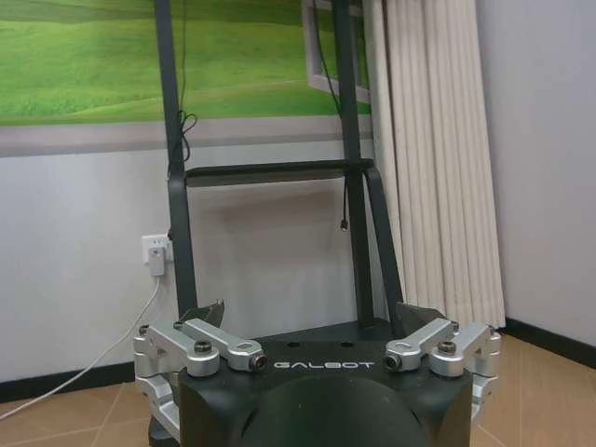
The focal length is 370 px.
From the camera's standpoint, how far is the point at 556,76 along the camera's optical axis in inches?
37.54

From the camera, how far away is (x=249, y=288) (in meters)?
1.153

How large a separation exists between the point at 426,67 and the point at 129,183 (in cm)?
96.2

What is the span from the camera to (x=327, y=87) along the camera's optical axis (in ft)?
3.893

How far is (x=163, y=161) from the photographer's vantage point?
3.554 ft

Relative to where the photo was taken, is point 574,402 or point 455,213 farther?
point 455,213

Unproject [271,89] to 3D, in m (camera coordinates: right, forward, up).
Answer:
(-0.069, 1.146, 0.433)

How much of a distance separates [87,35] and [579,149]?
4.487ft

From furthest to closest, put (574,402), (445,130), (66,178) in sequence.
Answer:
(445,130), (66,178), (574,402)

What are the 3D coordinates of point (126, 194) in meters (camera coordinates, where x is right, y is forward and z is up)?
(-0.490, 1.063, 0.097)

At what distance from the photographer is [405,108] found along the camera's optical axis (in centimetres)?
110.0

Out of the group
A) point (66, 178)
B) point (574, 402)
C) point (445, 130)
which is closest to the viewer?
point (574, 402)

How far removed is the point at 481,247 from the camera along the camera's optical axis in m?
1.158

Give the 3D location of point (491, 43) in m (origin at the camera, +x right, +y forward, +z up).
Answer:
(0.623, 1.133, 0.579)

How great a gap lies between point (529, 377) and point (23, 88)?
5.093ft

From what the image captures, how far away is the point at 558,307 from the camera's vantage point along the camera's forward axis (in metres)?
1.022

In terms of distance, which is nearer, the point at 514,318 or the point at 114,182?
the point at 114,182

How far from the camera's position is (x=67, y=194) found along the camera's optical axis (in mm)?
1029

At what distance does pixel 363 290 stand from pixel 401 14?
2.770 feet

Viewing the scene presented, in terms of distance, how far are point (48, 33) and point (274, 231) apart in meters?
0.849

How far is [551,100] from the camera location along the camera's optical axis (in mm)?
971

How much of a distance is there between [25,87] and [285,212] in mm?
811

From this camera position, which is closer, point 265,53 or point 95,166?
point 95,166
